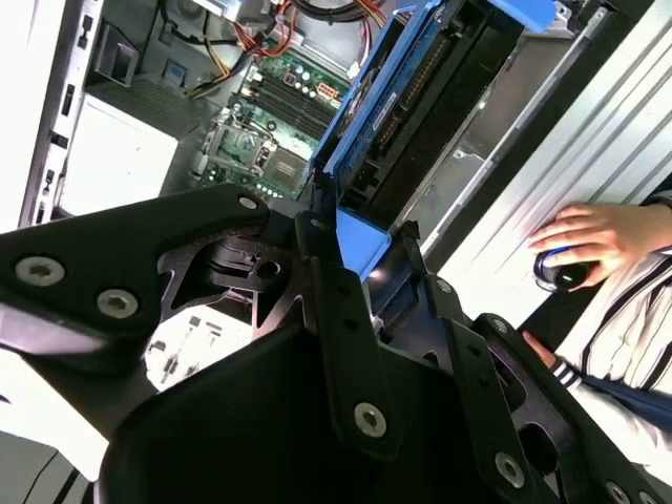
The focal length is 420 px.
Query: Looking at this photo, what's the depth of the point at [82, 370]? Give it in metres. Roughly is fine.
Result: ~0.06 metres
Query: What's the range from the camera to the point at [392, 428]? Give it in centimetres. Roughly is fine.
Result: ~7 centimetres
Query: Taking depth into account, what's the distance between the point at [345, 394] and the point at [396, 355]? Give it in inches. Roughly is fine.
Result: ~1 inch
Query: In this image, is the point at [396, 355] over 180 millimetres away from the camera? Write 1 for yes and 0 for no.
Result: 0
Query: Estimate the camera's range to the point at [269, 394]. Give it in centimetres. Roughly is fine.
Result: ~7 centimetres
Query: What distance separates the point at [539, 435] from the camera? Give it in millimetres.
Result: ~100 millimetres
